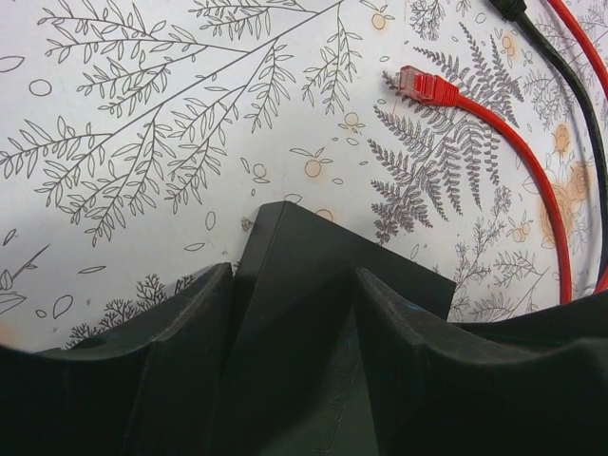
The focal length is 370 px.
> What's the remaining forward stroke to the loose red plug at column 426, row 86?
10.1 cm.
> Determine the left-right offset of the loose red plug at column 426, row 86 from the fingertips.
6.9 cm right.
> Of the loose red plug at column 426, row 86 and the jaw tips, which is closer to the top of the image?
The loose red plug at column 426, row 86.
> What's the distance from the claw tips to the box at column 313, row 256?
1.3 cm.
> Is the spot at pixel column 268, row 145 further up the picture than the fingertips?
Yes.
